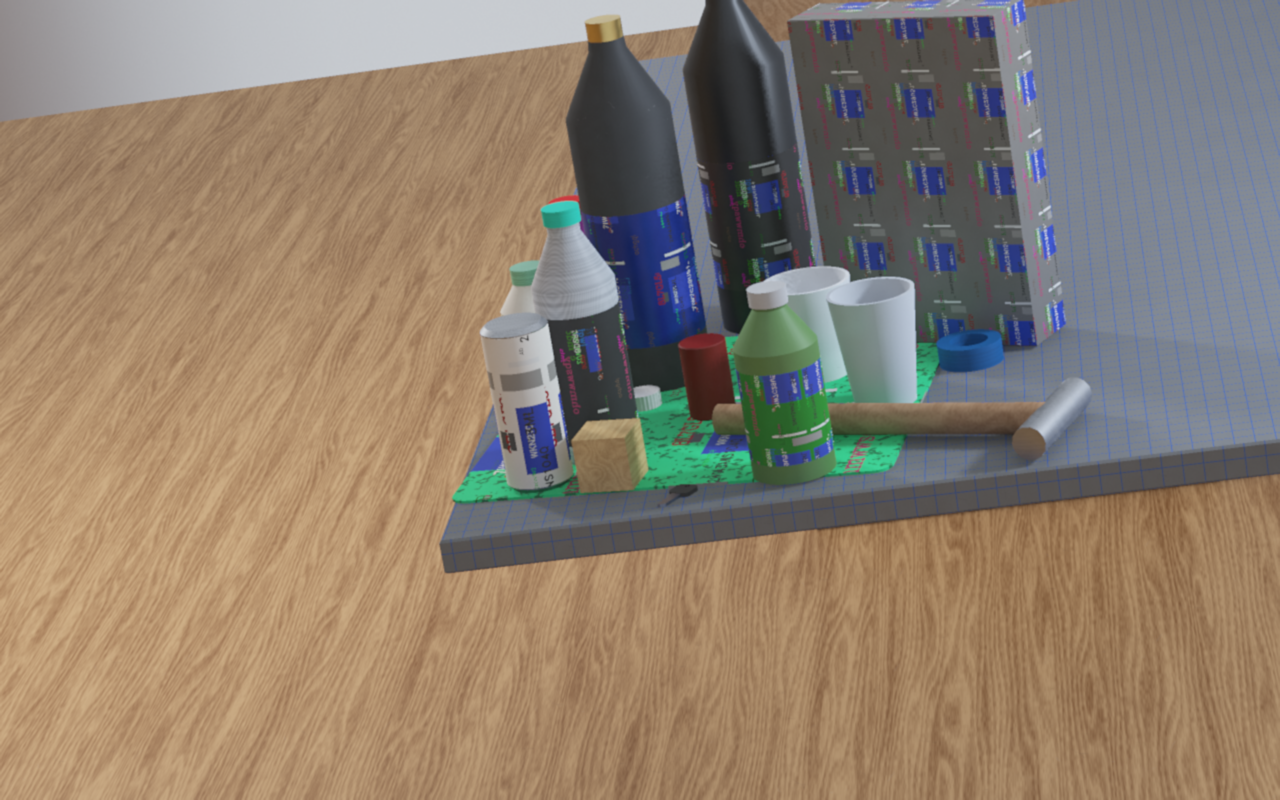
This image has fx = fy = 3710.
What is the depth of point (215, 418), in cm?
548.7
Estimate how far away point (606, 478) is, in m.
2.872
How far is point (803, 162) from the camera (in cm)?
374.0
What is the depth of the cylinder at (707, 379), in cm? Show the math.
Real size ≈ 6.1 cm
Edge pixels: (700, 334), (713, 409)
Apparent size = √((713 − 700)² + (409 − 334)²) = 76 px
Distance = focal length × real size / apparent size = 3710 × 6.1 / 76 = 297.8 cm
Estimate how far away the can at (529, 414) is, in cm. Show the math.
Real size ≈ 14.1 cm
Edge pixels: (511, 314), (543, 491)
Apparent size = √((543 − 511)² + (491 − 314)²) = 180 px
Distance = focal length × real size / apparent size = 3710 × 14.1 / 180 = 290.6 cm
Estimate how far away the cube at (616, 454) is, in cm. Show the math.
Real size ≈ 5.6 cm
Edge pixels: (574, 457), (645, 453)
Apparent size = √((645 − 574)² + (457 − 453)²) = 71 px
Distance = focal length × real size / apparent size = 3710 × 5.6 / 71 = 292.6 cm
